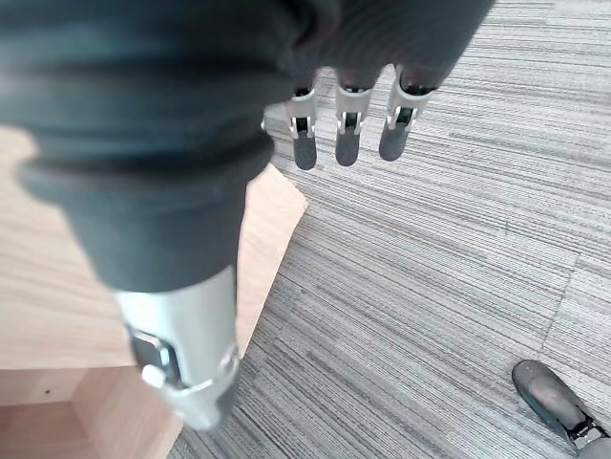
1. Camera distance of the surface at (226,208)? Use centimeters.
about 6.8 cm
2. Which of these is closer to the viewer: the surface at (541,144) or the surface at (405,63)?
the surface at (405,63)
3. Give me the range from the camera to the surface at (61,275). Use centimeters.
about 31.4 cm
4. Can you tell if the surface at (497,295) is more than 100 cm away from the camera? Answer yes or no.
no
